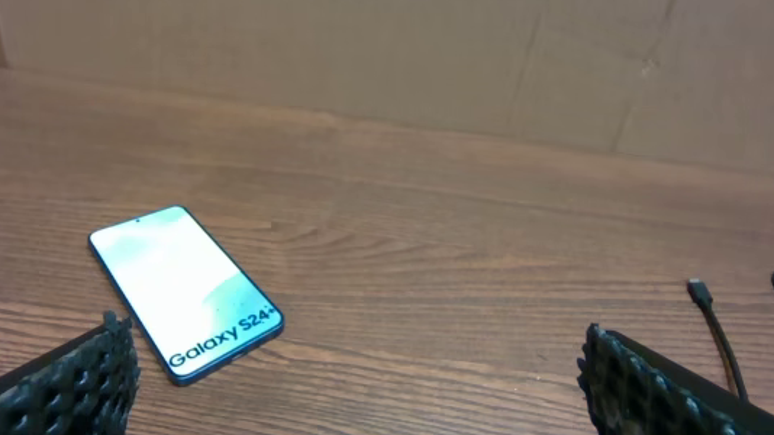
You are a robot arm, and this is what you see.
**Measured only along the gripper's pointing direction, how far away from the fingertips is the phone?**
15.9 centimeters.

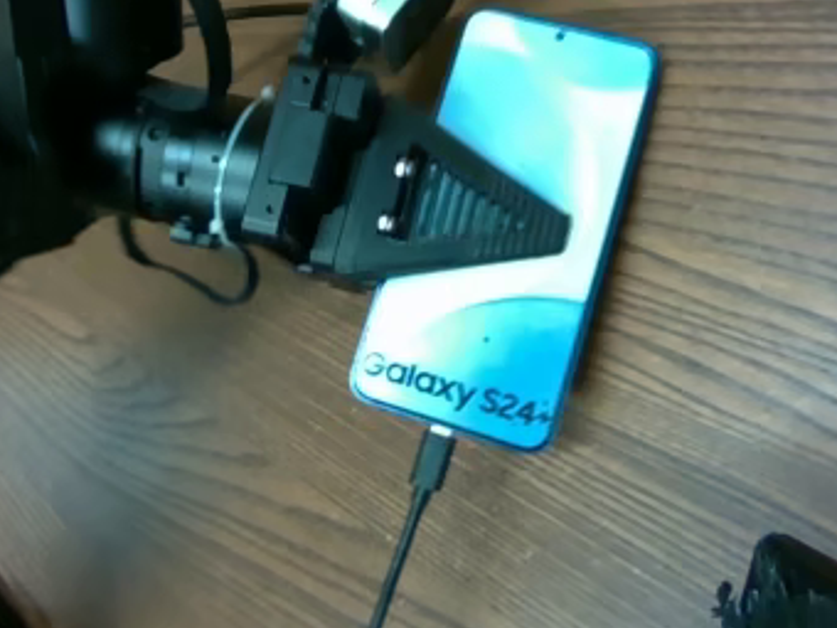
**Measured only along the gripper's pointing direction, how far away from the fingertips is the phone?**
18.1 centimeters.

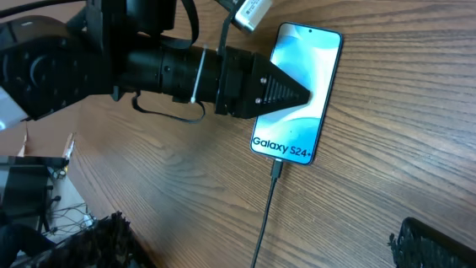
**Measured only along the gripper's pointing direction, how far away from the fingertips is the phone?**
26.8 centimeters.

